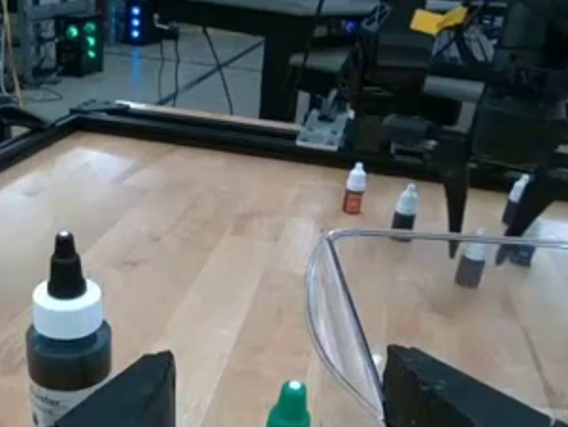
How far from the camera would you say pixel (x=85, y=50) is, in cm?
around 412.0 centimetres
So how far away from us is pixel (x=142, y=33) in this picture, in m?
around 4.600 metres
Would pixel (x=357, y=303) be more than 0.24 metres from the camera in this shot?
yes
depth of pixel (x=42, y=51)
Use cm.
around 389.5 centimetres
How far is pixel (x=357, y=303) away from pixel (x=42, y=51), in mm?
around 3969 millimetres
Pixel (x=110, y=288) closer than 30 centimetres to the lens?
no
